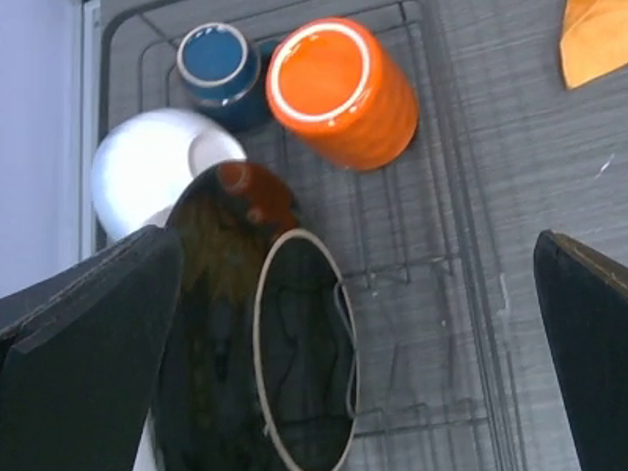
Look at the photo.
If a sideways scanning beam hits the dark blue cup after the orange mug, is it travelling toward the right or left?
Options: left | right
left
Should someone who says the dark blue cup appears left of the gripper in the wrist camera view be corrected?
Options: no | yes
no
